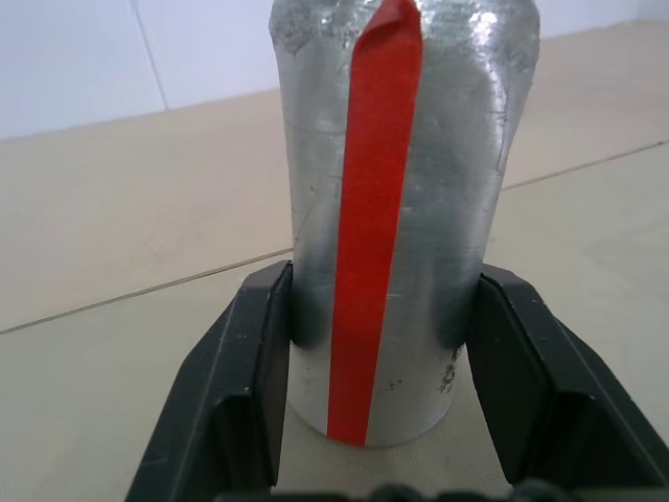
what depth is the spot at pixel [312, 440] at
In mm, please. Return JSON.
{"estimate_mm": 101}
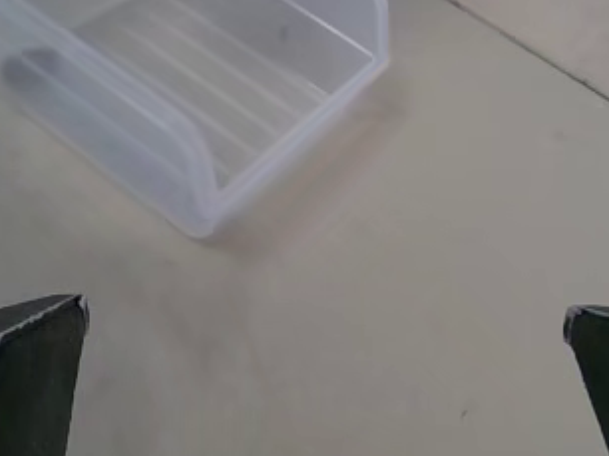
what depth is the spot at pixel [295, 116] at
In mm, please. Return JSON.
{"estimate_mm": 275}
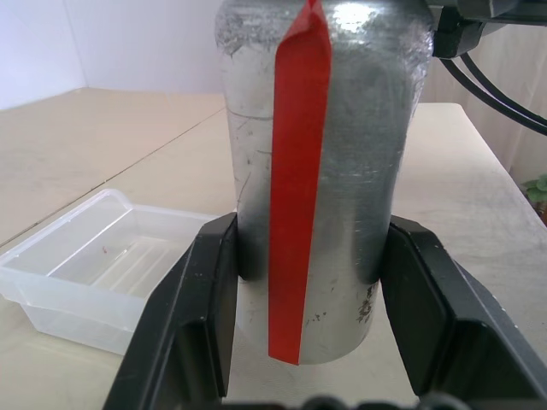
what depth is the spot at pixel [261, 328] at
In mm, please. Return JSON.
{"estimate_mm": 95}
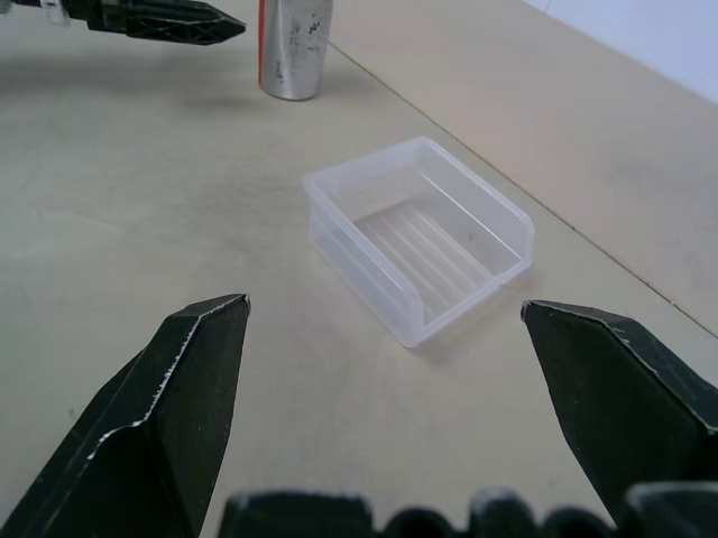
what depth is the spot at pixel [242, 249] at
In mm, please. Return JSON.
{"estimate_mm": 260}
